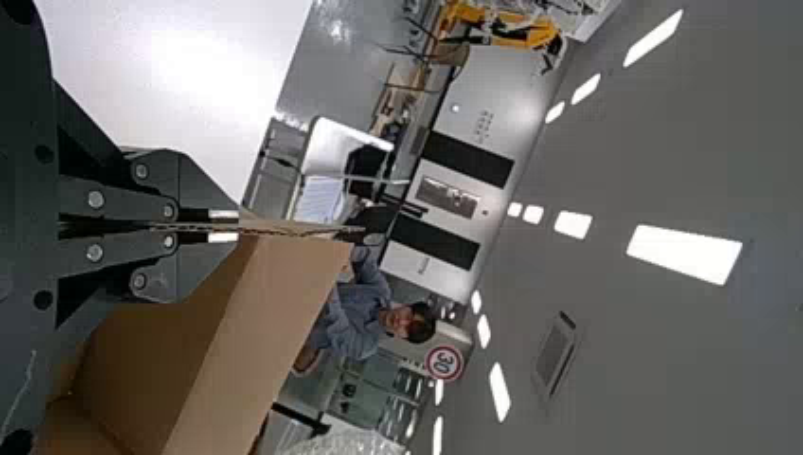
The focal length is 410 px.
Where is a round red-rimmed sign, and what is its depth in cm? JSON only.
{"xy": [444, 357], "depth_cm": 486.5}
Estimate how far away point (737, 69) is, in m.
3.03
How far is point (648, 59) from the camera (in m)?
4.88
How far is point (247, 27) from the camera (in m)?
0.44
